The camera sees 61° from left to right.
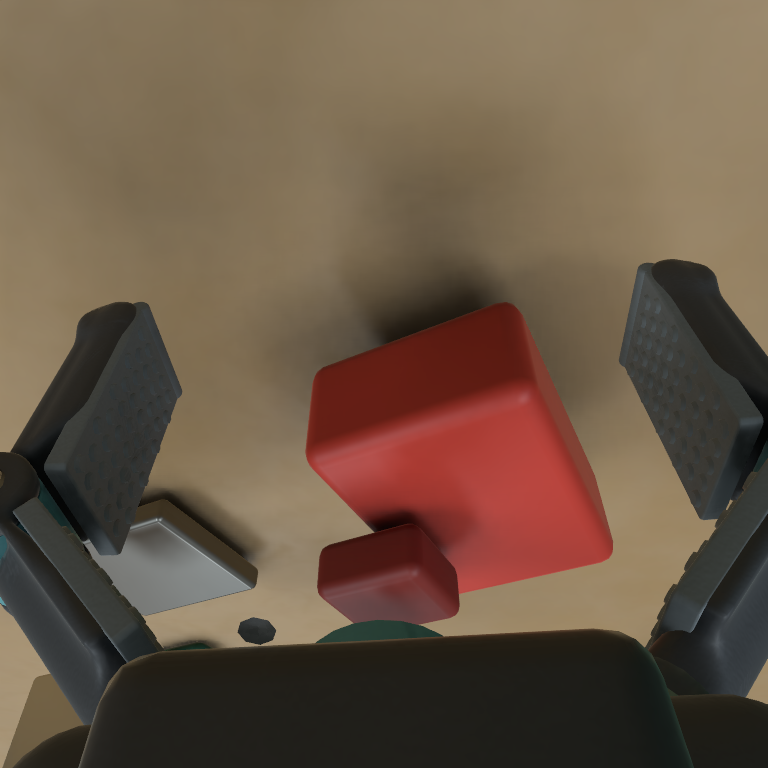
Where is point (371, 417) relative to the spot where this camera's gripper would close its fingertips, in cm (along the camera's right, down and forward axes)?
(-0.5, 2.1, 4.4)

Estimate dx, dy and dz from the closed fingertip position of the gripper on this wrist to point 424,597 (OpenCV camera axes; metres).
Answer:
(0.010, 0.075, 0.056)

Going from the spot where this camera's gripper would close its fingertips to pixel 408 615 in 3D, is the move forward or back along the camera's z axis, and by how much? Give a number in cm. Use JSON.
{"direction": "forward", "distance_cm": 6.5}

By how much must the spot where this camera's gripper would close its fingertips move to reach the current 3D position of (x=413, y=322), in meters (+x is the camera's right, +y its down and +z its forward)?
(0.008, -0.010, 0.088)

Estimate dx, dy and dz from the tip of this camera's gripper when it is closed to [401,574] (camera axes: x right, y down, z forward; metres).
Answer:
(0.003, 0.066, 0.048)

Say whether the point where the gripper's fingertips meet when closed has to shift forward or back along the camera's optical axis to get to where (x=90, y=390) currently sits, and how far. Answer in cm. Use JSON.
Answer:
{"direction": "back", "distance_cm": 2.6}

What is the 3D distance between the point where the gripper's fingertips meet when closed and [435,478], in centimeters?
6.6

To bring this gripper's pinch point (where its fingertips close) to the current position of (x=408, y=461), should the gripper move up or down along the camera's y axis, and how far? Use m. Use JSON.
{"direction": "down", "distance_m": 0.033}

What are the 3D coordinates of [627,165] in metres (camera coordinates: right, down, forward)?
(0.068, -0.061, 0.182)

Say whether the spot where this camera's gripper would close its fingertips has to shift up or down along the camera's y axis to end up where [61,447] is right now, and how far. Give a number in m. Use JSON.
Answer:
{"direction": "down", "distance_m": 0.021}

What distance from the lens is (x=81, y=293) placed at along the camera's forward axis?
214 mm

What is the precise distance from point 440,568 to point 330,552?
0.034 meters

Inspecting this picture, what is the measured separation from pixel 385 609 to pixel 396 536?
25mm

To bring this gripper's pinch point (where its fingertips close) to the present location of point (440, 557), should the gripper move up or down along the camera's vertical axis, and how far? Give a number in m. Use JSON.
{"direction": "down", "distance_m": 0.065}

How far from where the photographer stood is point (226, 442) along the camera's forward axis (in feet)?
0.889

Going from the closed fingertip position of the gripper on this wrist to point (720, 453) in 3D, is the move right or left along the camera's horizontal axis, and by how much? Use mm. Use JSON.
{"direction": "right", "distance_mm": 50}

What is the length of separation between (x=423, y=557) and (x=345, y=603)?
1.14 inches

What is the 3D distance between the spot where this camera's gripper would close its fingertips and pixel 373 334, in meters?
0.092

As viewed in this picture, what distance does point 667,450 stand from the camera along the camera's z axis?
0.392 ft

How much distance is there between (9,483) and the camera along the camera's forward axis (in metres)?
0.094
